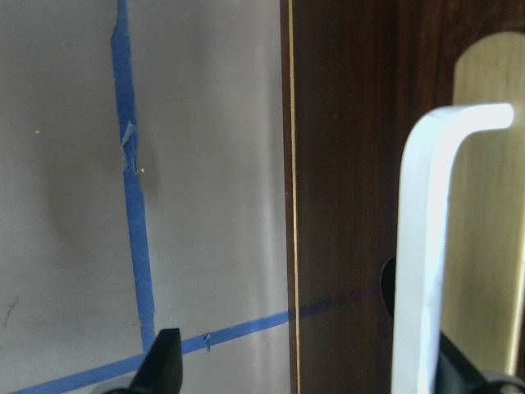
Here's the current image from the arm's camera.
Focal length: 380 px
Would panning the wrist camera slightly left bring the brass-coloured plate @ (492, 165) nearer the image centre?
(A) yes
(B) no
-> (B) no
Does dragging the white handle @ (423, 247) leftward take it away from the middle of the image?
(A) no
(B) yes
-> (A) no
